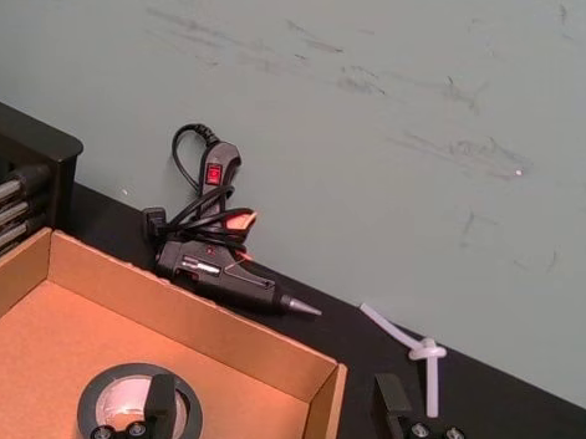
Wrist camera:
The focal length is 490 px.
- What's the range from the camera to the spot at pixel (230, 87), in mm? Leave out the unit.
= 345
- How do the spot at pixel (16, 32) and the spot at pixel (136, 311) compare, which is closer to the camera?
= spot at pixel (136, 311)
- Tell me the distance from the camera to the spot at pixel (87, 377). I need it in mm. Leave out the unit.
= 258
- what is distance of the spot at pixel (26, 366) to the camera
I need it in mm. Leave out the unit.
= 250
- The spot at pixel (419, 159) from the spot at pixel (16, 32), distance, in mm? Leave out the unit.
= 318
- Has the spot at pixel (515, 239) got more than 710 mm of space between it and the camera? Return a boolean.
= False
